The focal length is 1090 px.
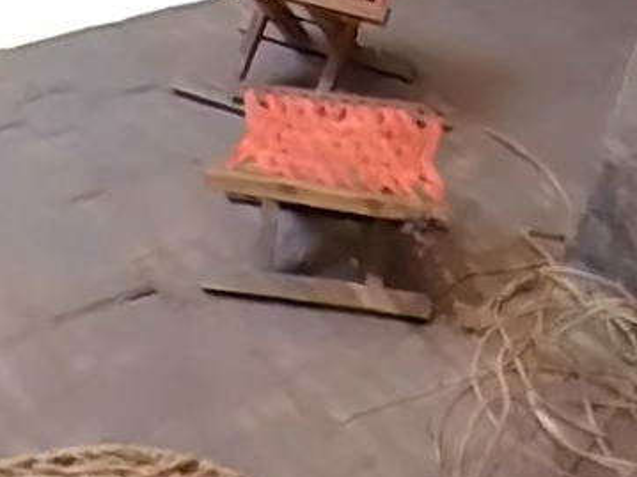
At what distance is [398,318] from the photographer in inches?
53.85

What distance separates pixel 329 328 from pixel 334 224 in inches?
7.39

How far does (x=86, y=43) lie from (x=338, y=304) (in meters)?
0.705

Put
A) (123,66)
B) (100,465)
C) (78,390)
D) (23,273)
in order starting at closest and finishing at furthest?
(100,465) → (78,390) → (23,273) → (123,66)

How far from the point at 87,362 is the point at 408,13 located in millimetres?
978

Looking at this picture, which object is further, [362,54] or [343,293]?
[362,54]

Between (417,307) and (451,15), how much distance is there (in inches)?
30.13

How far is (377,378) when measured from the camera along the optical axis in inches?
51.40

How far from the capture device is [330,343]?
4.375 ft

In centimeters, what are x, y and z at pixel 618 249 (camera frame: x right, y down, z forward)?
(36.9, 1.3, 136.9)

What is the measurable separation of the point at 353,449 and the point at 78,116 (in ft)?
2.335

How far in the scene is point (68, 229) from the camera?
1426mm

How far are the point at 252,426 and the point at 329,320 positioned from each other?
0.716 feet

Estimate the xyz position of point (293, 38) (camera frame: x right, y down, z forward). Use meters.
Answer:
(-0.041, -0.327, 1.783)

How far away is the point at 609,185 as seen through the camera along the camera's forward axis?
1347 mm

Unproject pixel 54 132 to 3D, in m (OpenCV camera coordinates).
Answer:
(-0.386, -0.156, 1.575)

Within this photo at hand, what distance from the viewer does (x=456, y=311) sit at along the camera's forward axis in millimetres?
1370

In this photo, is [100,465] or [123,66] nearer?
[100,465]

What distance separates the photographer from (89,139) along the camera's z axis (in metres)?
1.570

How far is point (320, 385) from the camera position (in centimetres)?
127.7

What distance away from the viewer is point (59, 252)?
1.388m

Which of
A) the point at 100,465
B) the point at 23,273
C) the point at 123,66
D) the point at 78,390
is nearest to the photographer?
the point at 100,465

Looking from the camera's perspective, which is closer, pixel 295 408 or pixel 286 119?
pixel 295 408
